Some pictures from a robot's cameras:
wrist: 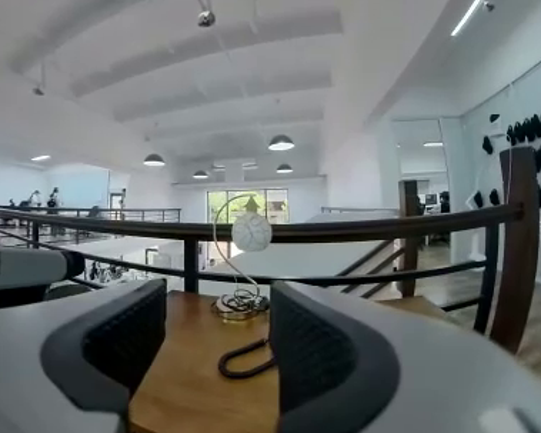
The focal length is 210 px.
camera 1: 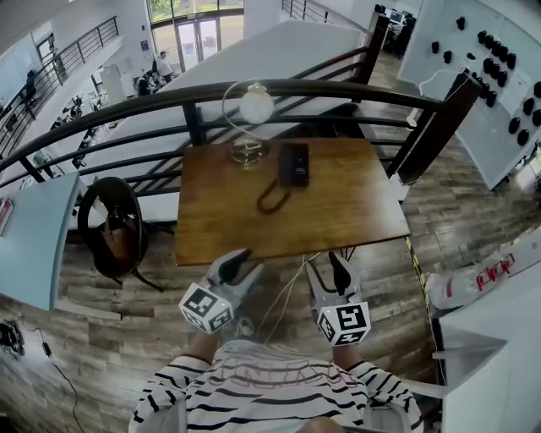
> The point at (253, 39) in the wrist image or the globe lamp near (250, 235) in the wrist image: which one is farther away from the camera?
The point at (253, 39) in the wrist image lies farther out.
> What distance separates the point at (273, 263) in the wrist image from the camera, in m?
Roughly 2.50 meters from the viewpoint.
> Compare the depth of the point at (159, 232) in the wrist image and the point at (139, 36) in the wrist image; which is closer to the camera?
The closer one is the point at (159, 232) in the wrist image.
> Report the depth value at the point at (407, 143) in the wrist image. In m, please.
Approximately 3.68 meters.
